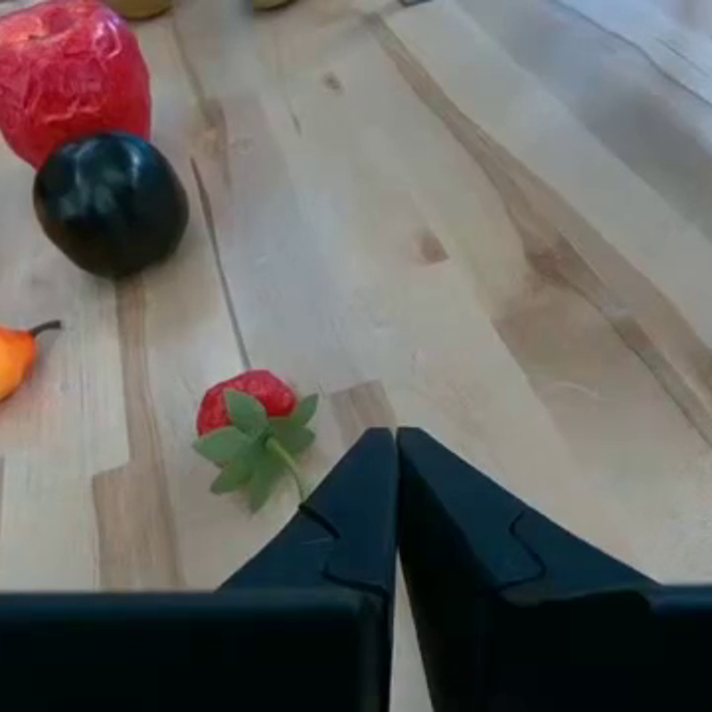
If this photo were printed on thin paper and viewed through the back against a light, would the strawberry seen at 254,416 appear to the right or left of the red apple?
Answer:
left
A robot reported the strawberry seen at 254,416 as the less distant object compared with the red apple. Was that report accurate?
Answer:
yes
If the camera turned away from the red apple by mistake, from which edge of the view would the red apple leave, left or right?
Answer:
left
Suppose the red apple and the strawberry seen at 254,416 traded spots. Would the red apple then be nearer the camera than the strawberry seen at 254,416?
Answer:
yes
